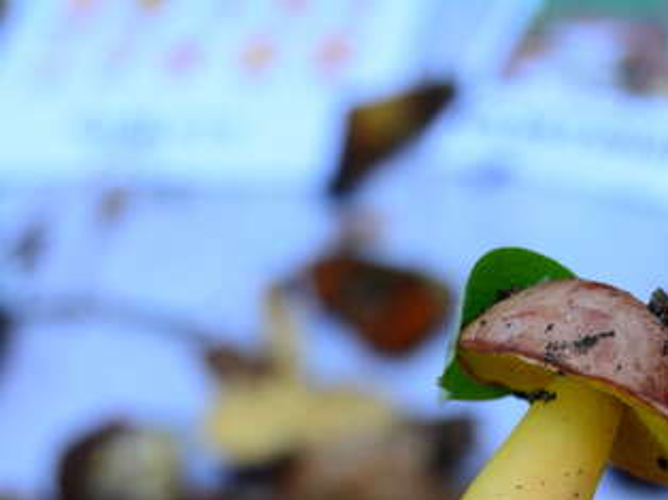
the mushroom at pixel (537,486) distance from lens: 22.2cm.
